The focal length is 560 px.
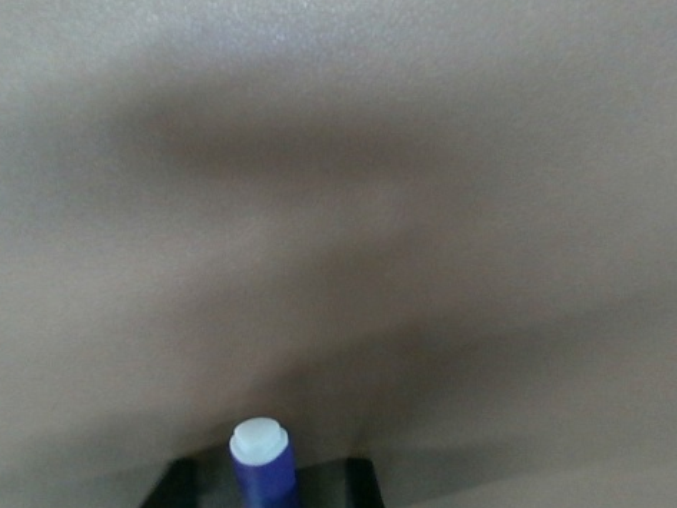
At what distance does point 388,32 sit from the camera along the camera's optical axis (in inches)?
4.55

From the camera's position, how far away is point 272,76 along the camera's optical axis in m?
0.12

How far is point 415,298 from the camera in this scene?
135mm

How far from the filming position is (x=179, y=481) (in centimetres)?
14.2

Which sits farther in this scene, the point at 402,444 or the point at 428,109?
the point at 402,444

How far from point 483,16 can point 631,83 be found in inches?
1.41

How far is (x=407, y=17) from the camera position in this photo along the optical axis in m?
0.12

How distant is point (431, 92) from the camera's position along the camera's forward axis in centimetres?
12.0

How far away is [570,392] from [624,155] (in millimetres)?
61

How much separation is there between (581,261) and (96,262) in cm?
11.4

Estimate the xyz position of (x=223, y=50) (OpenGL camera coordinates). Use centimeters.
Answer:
(-2.4, 4.2, -11.4)

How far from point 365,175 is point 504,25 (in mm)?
41

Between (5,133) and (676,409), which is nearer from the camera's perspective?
(5,133)

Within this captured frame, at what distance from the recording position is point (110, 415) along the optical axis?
139 mm

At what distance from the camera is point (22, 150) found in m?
0.12

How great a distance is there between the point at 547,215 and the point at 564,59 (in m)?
0.03

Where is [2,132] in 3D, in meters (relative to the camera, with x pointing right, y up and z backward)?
(-0.072, 0.026, -0.115)

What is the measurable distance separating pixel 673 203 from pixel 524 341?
46mm

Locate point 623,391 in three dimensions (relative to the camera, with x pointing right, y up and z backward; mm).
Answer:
(75, -36, -148)

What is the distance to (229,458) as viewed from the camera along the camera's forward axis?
5.75 inches
